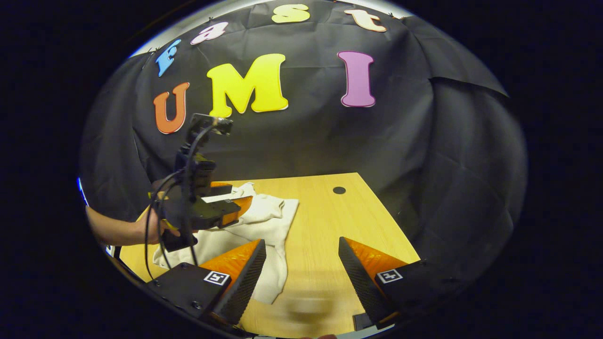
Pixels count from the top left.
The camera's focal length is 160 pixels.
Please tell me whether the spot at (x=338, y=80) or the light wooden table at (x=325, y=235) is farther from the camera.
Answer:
spot at (x=338, y=80)
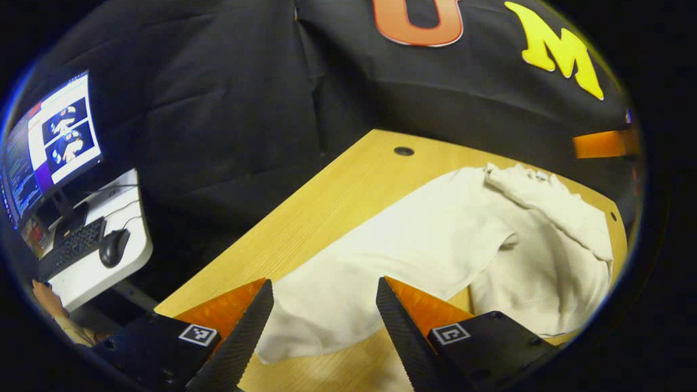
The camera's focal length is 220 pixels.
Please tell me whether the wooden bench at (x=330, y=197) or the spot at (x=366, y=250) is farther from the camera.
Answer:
wooden bench at (x=330, y=197)
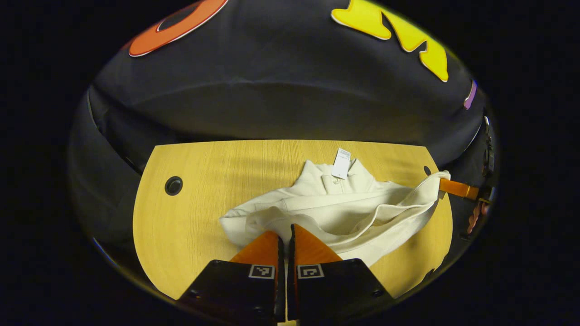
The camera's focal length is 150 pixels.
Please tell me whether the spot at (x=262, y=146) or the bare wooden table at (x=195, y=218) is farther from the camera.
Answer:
spot at (x=262, y=146)
